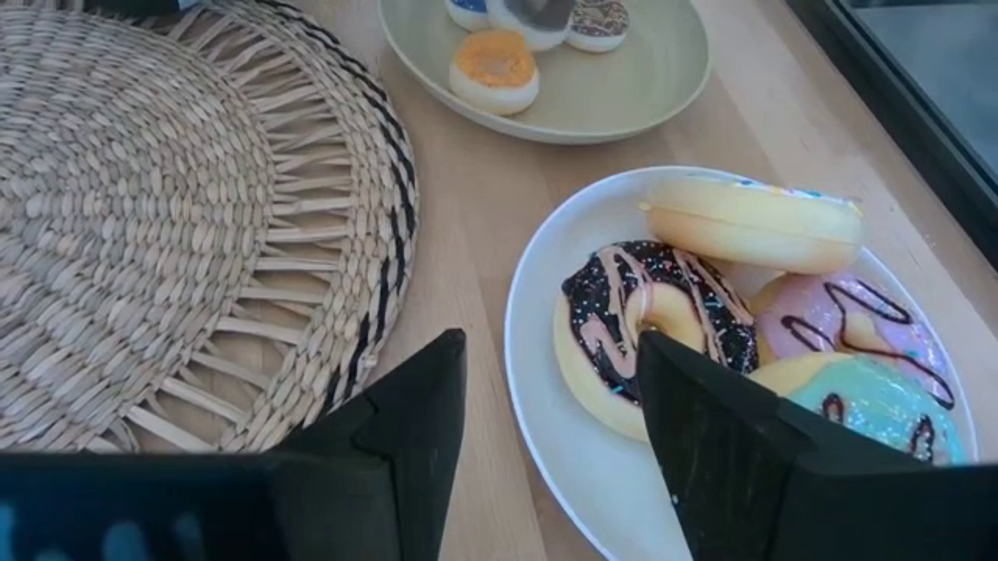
The width across the pale yellow donut located at (753,222) works out to 2.8 cm.
Depth comparison of the light blue donut located at (850,409) and the white plate: the farther is the white plate.
